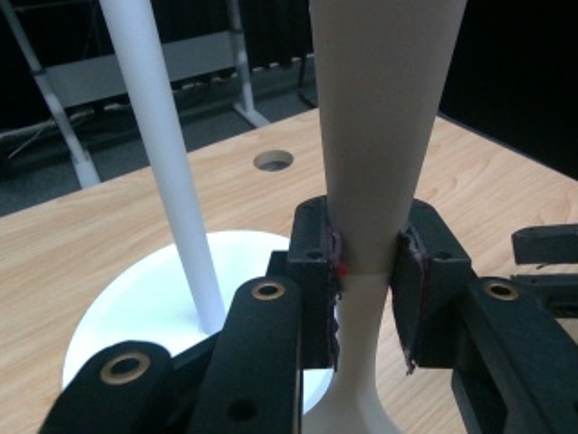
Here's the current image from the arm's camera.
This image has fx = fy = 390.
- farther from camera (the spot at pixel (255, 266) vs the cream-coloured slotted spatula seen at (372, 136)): The spot at pixel (255, 266)
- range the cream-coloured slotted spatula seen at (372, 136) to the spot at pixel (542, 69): 59.8 in
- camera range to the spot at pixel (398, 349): 11.1 in
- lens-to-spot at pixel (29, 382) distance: 11.6 in
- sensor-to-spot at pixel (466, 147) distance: 19.1 in
